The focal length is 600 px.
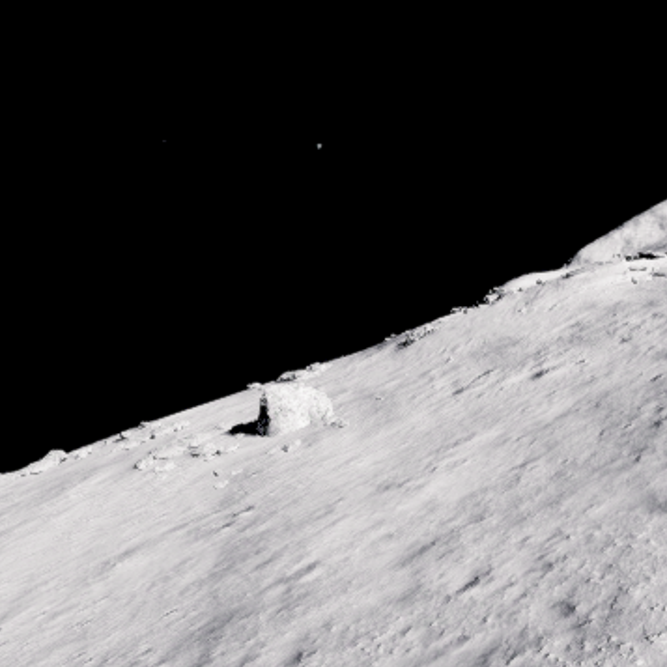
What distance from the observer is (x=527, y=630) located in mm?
8517

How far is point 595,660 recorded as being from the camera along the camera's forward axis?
7.48m

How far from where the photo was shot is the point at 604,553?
9.73 metres

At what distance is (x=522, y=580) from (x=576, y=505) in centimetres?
249

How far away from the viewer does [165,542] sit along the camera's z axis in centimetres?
1805

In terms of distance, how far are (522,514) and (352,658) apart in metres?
4.57

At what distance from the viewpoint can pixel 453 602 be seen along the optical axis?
393 inches

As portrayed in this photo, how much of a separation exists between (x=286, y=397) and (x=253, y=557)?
12458 mm

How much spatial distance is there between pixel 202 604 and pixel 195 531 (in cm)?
505

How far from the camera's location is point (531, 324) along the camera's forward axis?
113ft

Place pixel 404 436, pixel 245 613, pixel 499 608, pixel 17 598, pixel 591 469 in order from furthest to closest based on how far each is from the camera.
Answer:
1. pixel 404 436
2. pixel 17 598
3. pixel 591 469
4. pixel 245 613
5. pixel 499 608

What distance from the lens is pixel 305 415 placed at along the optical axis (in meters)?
27.4

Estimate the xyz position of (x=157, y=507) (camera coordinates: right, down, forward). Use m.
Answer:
(-6.62, 6.46, 21.65)

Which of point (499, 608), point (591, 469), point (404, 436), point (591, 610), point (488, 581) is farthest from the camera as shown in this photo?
point (404, 436)

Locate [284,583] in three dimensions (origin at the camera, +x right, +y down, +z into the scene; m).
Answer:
(-1.16, 5.31, 12.99)

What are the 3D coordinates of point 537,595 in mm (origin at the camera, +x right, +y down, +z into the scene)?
(2728, 3673, 9292)

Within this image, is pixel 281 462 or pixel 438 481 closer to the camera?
pixel 438 481

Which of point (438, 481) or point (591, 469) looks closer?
point (591, 469)

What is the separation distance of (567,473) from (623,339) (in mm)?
12154

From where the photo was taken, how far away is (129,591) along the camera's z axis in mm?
15321

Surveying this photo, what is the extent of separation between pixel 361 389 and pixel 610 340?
38.9ft

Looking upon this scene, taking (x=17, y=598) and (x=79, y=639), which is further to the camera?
(x=17, y=598)

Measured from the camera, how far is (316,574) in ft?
42.4
